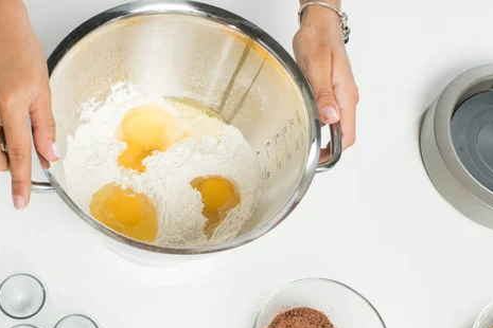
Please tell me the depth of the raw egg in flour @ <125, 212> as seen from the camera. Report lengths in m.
Depth: 0.80 m.

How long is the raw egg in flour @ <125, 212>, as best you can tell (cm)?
Somewhere around 7 cm.

